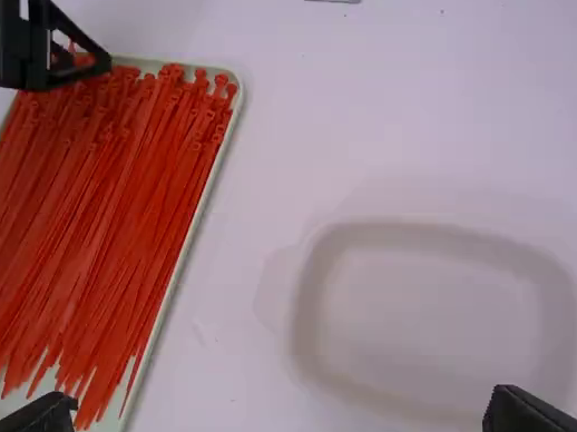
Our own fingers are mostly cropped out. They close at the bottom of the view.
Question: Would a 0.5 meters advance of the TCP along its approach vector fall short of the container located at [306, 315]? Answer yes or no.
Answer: no

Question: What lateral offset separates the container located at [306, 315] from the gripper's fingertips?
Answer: right by 0.020 meters

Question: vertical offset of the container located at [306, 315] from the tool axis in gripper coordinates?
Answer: down by 0.117 meters

